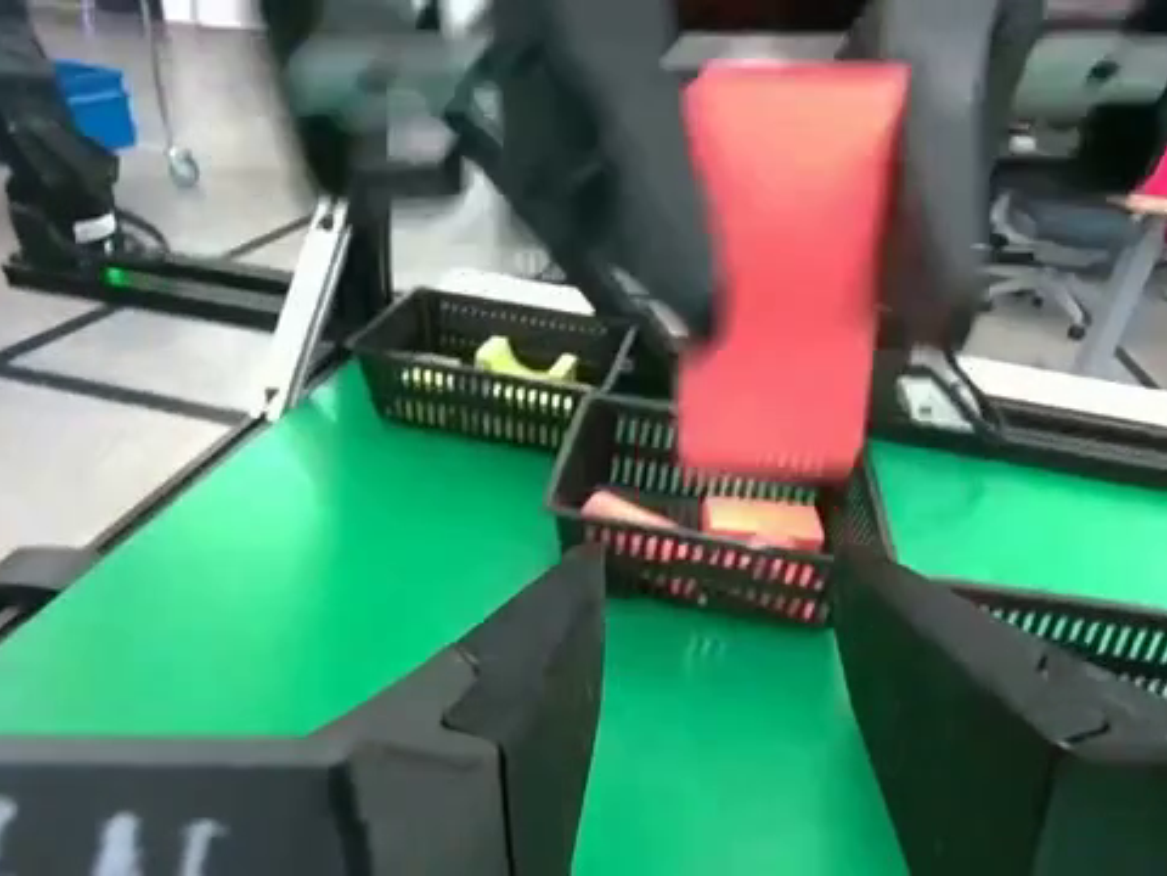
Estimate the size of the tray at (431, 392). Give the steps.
Real span ≈ 13.9 cm
Edge pixels: (351, 344), (595, 388)
Span in pixels = √((595 − 351)² + (388 − 344)²) = 248 px
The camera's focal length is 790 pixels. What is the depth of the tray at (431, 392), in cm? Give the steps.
Depth = focal length × real span ÷ span in pixels = 790 × 13.9 ÷ 248 = 44.3 cm
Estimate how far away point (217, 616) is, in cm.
32.0
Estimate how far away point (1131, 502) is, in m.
0.483
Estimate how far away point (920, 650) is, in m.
0.079
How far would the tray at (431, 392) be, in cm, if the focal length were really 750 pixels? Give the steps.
Depth = focal length × real span ÷ span in pixels = 750 × 13.9 ÷ 248 = 42.0 cm
